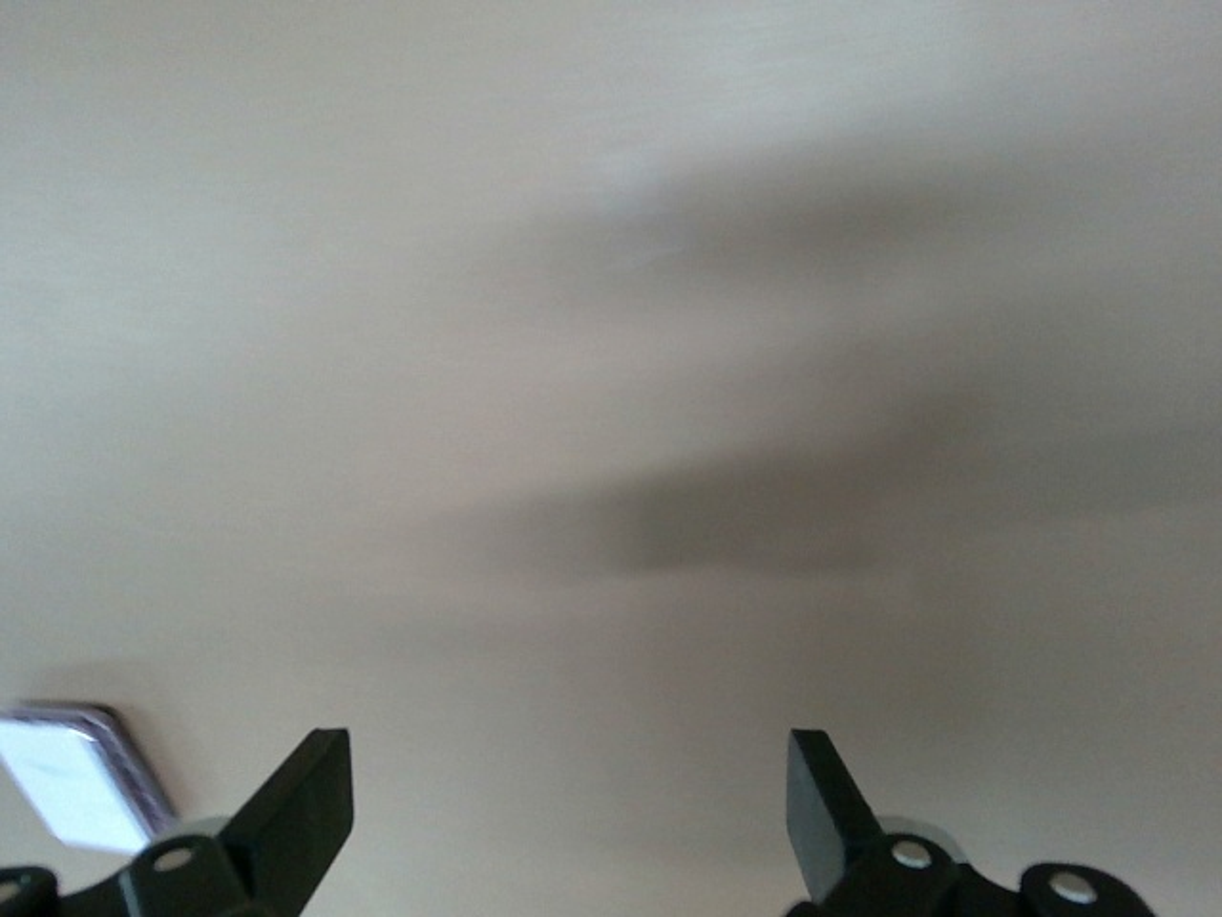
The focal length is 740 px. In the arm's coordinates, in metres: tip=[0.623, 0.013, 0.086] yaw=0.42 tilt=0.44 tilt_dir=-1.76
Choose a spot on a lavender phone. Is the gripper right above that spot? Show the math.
Lavender phone: pixel (67, 780)
Spot straight below the gripper: (658, 534)
Error right in the image ≈ -0.305 m
Error up in the image ≈ -0.176 m
Image right, in the arm's axes = (cos(yaw), sin(yaw)) = (cos(0.42), sin(0.42)) = (0.913, 0.408)
Image up, in the arm's axes = (-sin(yaw), cos(yaw)) = (-0.408, 0.913)
Move = error right · image right + error up · image up = -0.305 · (0.913, 0.408) + (-0.176) · (-0.408, 0.913) = (-0.207, -0.285) m
Goal = tip + move = (0.623, 0.013) + (-0.207, -0.285) = (0.416, -0.272) m
Length of the move = √((-0.207)² + (-0.285)²) = 0.352 m
Lined up (within 0.02 m)? 0.352 ≥ 0.02, so no
